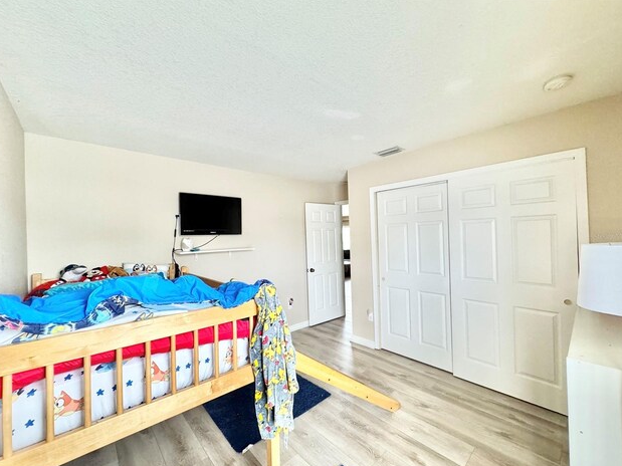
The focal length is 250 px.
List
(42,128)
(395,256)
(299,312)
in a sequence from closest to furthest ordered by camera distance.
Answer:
1. (42,128)
2. (395,256)
3. (299,312)

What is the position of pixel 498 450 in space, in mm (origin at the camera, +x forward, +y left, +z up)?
(1556, -1195, -1387)

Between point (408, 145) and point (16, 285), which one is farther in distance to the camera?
point (408, 145)

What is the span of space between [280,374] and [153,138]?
86.3 inches

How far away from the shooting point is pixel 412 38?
1.16 m

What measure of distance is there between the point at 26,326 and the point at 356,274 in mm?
2898

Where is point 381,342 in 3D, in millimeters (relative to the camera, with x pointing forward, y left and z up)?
(3000, -858, -1351)

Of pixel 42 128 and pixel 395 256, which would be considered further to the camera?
pixel 395 256

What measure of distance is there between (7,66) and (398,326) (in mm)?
3595

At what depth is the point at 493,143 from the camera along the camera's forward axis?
2178mm

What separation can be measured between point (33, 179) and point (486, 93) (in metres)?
3.47

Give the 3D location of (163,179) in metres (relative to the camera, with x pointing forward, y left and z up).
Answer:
(2.65, 1.59, 0.58)

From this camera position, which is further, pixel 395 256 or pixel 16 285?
pixel 395 256

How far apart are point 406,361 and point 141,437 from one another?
8.10ft

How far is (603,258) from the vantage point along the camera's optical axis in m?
1.13

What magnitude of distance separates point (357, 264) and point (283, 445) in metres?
2.06

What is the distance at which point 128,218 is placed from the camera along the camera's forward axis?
7.96 ft

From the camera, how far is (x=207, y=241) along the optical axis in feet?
9.70

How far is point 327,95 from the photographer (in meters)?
1.60

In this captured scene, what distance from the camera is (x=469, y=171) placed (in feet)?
7.55

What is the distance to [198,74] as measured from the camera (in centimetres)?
137

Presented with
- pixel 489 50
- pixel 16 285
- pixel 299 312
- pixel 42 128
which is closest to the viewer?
pixel 489 50

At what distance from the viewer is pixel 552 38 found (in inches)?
46.3
